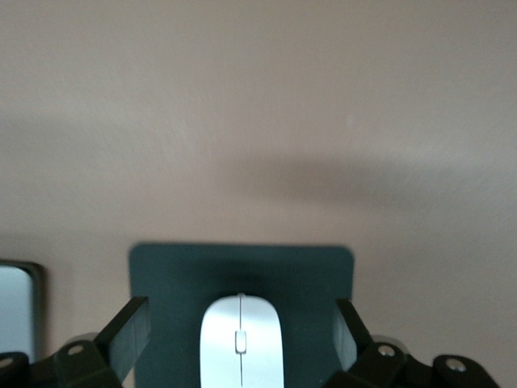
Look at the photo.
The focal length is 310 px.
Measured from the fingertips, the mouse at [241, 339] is 5.8 cm away.
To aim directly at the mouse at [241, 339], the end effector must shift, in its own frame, down.
